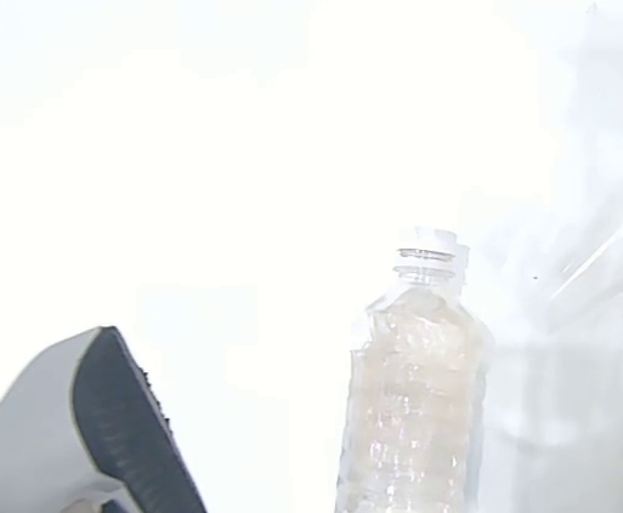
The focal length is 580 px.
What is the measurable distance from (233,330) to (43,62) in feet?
0.514

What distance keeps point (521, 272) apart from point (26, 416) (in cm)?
21.6

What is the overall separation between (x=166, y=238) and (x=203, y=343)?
54mm

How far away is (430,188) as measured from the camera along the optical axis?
0.886 ft

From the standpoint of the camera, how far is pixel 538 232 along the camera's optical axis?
0.257 metres

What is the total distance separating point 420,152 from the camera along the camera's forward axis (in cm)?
27.3

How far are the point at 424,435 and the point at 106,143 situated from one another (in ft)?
0.675

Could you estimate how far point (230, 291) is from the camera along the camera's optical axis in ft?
0.964

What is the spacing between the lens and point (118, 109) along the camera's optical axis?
1.007 ft

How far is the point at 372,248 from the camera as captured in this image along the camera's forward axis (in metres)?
0.276

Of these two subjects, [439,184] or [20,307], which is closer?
[439,184]

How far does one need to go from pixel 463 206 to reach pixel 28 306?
0.225m

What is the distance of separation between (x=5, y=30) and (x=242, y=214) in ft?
0.477

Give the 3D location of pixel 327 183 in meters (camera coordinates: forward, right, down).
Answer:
(0.282, 0.008, -0.034)

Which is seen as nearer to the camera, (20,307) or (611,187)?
(611,187)

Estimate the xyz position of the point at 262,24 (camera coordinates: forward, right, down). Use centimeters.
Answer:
(29.3, -2.1, -10.6)

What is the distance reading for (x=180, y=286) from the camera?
0.986 feet

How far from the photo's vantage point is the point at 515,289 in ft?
0.848

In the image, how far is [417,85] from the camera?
11.01 inches

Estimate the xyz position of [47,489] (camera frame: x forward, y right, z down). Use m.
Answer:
(0.087, -0.038, 0.034)
